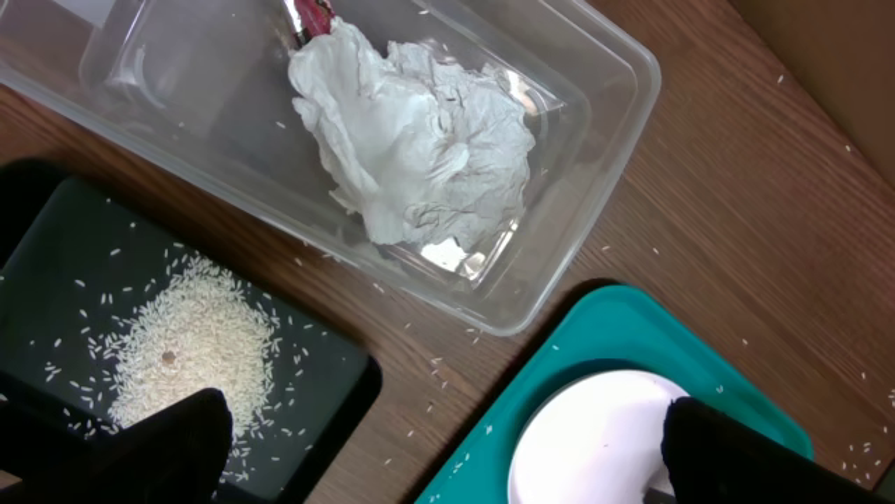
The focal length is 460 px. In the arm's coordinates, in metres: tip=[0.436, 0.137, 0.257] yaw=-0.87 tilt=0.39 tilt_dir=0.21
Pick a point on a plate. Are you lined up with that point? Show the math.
Plate: pixel (589, 448)
Spot straight below the gripper: (389, 271)
Offset right in the picture ~ 0.176 m
Offset up in the picture ~ -0.172 m
Picture right, in the arm's axes = (cos(yaw), sin(yaw)) = (cos(-0.87), sin(-0.87)) = (0.645, -0.764)
Picture up, in the arm's axes = (-sin(yaw), cos(yaw)) = (0.764, 0.645)
Move = offset right * picture right + offset up * picture up = 0.176 * (0.645, -0.764) + (-0.172) * (0.764, 0.645) = (-0.018, -0.245) m
Target = tip + move = (0.436, 0.137) + (-0.018, -0.245) = (0.418, -0.108) m
Length of the move = sqrt((-0.018)**2 + (-0.245)**2) = 0.246 m
Lined up (within 0.02 m)? 0.246 >= 0.02, so no
